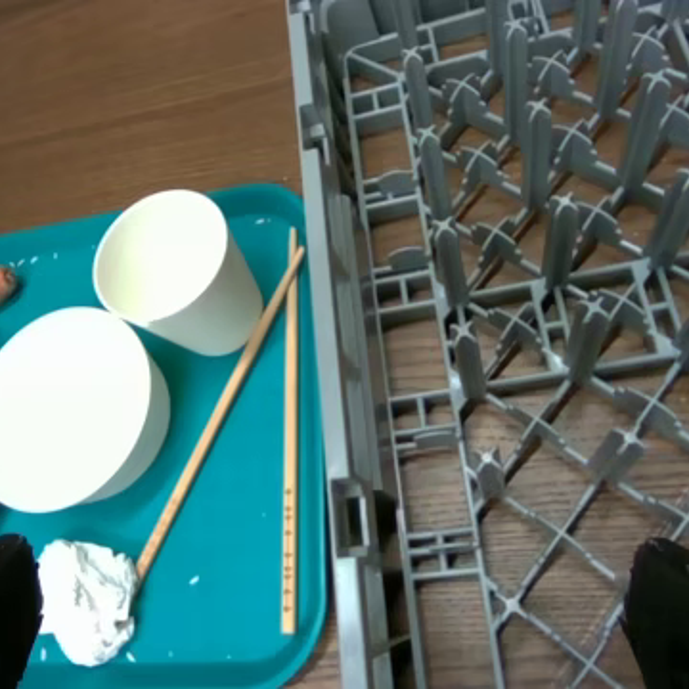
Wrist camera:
Q1. I need the width of the white cup at 173,276.
A1. 9.4 centimetres wide.

Q2. Tell me the distance between the white cup at 173,276 and the teal tray at 211,642.
A2. Approximately 20.3 centimetres.

